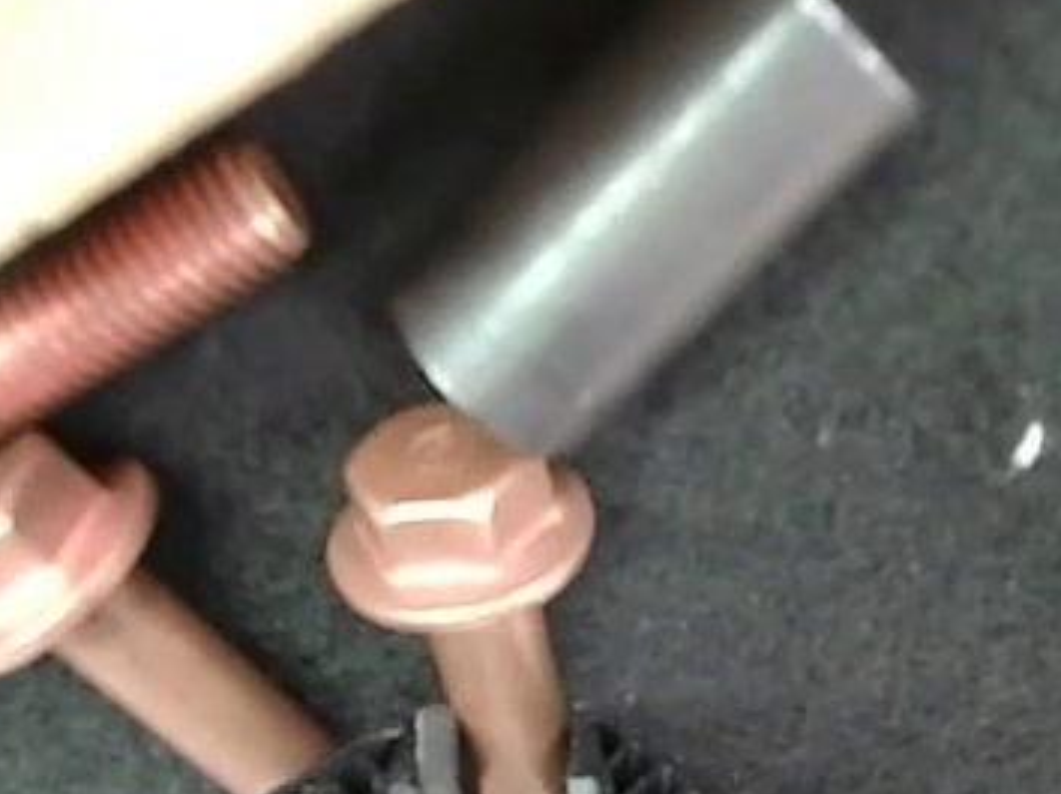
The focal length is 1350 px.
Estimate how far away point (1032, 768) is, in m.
0.13
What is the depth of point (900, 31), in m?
0.09
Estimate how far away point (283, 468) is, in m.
0.11
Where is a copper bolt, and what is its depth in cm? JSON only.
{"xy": [472, 540], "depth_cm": 9.9}
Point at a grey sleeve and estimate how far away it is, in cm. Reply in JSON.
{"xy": [651, 196], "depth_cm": 8.8}
